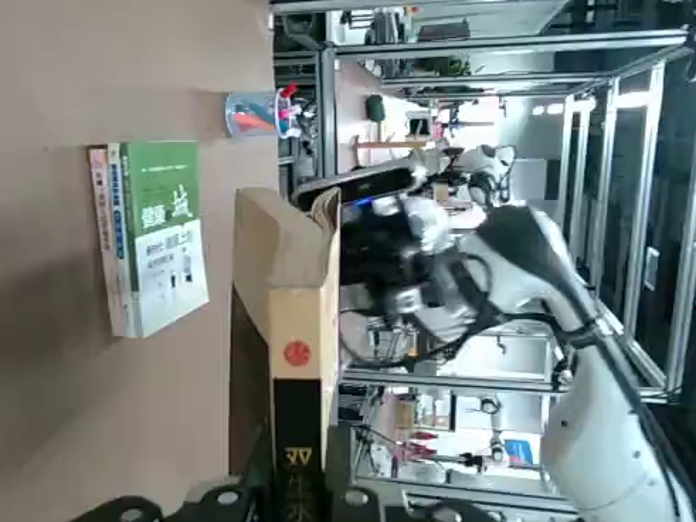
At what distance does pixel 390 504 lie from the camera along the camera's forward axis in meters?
0.11

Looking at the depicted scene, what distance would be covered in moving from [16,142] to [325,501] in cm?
53.4

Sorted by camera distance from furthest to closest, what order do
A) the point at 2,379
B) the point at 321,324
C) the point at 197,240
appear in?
the point at 197,240, the point at 2,379, the point at 321,324

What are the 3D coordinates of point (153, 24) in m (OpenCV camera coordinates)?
(-0.266, -0.323, 0.751)

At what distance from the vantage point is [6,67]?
0.51 m

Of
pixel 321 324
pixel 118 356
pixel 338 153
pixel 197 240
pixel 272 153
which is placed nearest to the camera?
pixel 321 324

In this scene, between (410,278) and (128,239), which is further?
(128,239)

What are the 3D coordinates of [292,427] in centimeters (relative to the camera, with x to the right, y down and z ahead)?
(-1.2, 3.6, 11.9)

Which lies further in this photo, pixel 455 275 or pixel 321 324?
pixel 455 275

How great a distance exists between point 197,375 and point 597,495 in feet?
2.02

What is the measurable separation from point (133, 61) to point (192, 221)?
0.22 m

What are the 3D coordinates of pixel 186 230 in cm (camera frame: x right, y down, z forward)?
(-22.7, -4.3, 77.0)

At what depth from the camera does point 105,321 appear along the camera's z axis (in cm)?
66.1

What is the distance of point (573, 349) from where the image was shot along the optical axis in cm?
54.8

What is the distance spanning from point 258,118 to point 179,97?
208 mm

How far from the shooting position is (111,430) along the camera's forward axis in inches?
26.52

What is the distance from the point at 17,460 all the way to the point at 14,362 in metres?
0.10

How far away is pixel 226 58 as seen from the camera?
990mm

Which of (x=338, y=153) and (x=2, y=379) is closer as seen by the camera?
(x=2, y=379)

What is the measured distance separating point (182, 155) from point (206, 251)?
22.4 cm

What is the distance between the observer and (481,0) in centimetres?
113.3

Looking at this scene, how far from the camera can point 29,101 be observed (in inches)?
21.02

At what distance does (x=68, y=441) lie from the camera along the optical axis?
23.56 inches
